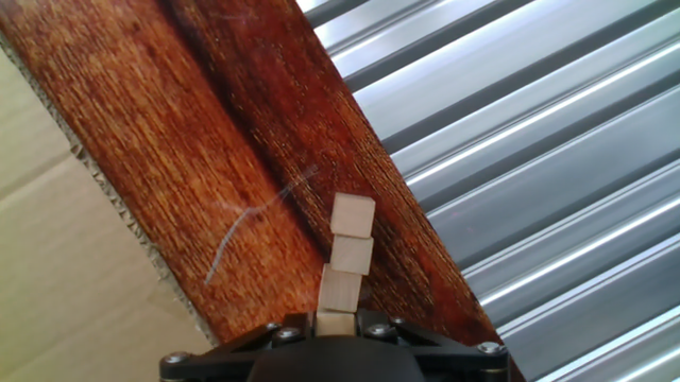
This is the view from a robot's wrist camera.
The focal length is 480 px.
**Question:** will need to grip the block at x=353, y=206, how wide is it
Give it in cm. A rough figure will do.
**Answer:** 2

